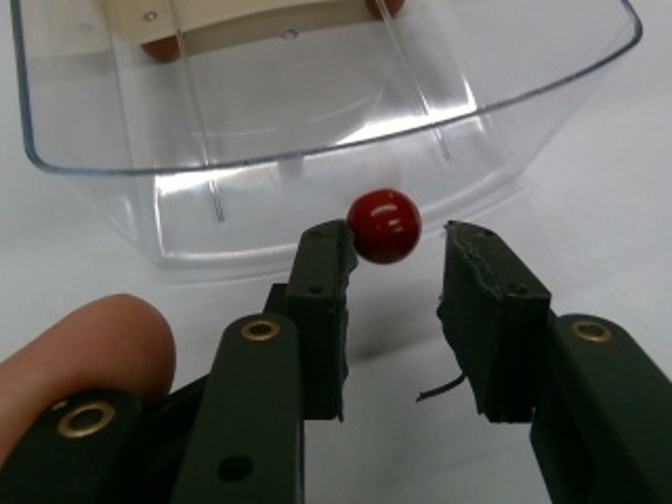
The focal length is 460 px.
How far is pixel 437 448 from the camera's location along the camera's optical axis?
11.0 cm

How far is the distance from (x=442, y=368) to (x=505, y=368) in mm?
45

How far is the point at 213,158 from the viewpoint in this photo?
0.521ft

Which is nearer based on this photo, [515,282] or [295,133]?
[515,282]

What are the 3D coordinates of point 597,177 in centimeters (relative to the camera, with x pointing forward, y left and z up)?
(14.9, -8.8, 2.5)

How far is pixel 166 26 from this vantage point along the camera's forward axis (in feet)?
0.582

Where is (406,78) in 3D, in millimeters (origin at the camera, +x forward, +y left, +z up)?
(176, -27, 67)

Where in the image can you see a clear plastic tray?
(326, 135)

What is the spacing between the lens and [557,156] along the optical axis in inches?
6.08

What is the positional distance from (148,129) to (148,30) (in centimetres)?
4.2

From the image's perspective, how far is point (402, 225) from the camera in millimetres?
94

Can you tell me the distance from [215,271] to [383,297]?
0.050 metres

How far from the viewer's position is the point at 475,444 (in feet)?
0.360

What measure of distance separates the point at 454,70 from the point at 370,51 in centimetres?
3.5

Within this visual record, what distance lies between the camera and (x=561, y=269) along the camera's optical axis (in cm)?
13.3

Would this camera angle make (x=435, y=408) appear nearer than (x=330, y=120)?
Yes

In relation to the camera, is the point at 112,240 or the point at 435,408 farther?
the point at 112,240

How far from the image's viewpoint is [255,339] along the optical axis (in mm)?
68
